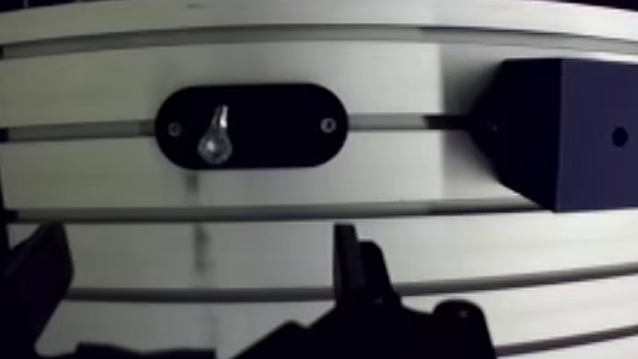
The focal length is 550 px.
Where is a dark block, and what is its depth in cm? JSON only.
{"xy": [571, 118], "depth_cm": 23.5}
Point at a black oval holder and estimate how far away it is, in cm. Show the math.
Position in the image: (287, 118)
Endpoints: (155, 129), (347, 123)
Apparent size = √((347 − 155)² + (129 − 123)²) = 192 px
Physical size ≈ 10.4 cm
Distance from the camera = focal length × physical size / apparent size = 550 × 10.4 / 192 = 29.8 cm
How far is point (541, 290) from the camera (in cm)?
32.8
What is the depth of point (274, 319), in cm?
32.4
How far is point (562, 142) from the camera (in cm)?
23.7
